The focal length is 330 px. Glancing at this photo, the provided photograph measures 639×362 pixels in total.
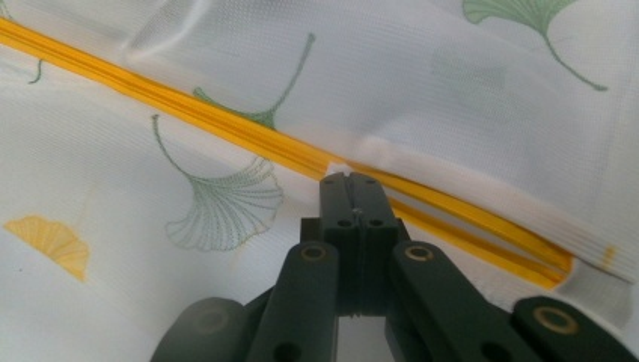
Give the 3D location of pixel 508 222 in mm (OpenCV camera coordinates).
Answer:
(59, 13, 101)

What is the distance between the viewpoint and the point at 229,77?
0.154 metres

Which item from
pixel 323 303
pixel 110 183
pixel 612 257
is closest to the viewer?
pixel 323 303

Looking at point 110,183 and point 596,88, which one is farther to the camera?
point 110,183

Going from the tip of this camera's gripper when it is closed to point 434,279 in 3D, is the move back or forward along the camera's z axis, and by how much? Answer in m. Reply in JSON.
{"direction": "back", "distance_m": 0.050}

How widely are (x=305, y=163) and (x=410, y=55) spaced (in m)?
0.059

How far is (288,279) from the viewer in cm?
6.3

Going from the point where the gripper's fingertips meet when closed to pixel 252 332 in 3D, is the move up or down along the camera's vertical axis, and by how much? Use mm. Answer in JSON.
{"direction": "down", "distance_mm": 21}

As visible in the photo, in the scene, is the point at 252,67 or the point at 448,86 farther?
the point at 252,67

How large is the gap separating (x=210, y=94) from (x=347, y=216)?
0.358 ft

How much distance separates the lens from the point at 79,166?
0.178 metres

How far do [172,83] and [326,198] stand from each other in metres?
0.120

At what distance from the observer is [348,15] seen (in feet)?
0.485

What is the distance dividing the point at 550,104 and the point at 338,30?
0.294 ft

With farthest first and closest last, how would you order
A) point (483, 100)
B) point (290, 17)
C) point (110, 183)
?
point (110, 183) > point (290, 17) > point (483, 100)

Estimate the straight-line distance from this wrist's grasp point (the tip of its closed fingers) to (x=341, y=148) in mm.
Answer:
25

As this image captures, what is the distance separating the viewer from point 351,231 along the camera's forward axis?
0.079 metres

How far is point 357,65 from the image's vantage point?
0.131m

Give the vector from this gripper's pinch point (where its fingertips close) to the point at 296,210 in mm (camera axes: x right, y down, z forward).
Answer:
(-18, 5, 15)

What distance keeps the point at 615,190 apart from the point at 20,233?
0.274 m

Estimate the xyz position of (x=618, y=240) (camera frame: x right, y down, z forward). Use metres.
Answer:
(0.083, 0.017, 0.090)

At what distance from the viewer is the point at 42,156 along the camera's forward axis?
0.187 metres

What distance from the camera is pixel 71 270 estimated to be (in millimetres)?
170

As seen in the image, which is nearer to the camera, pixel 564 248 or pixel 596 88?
pixel 564 248

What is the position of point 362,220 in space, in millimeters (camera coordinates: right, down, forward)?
(11, 10, 82)

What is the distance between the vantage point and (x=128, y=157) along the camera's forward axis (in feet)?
0.556

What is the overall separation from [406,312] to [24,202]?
21.9 cm
